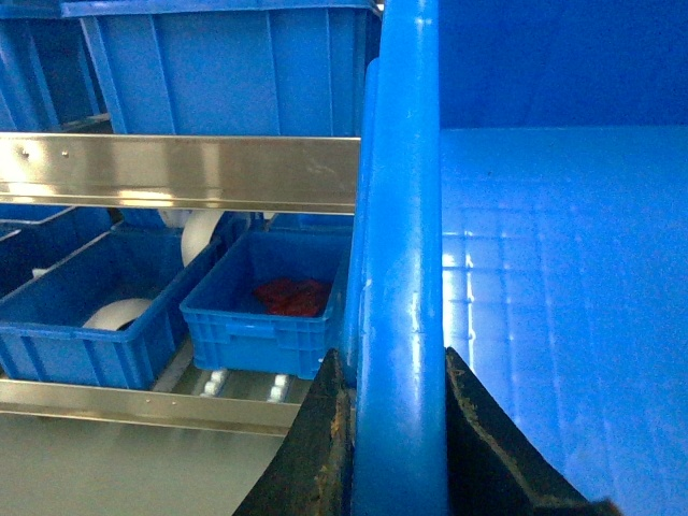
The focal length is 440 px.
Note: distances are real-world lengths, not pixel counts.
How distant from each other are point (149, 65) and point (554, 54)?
0.45m

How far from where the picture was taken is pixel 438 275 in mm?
90

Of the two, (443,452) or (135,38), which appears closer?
(443,452)

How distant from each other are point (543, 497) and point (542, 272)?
0.685 ft

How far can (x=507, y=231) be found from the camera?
0.26 meters

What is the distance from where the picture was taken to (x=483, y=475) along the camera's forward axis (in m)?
0.07

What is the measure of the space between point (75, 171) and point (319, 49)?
0.35 metres

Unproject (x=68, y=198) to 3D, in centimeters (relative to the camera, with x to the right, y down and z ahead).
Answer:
(-38.1, -9.3, 57.6)

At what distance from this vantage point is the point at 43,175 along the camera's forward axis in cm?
56.3

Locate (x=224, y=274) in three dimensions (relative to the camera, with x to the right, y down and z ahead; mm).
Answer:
(-332, 17, 1111)

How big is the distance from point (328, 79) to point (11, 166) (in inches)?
16.82

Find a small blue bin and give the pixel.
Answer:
(269, 312)

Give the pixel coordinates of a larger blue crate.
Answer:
(226, 65)

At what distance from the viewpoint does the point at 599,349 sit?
0.745ft

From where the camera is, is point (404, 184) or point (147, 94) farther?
point (147, 94)

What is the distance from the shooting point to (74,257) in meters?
1.11

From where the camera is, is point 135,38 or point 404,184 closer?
point 404,184

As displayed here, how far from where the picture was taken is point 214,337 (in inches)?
36.79

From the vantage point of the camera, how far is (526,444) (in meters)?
0.07
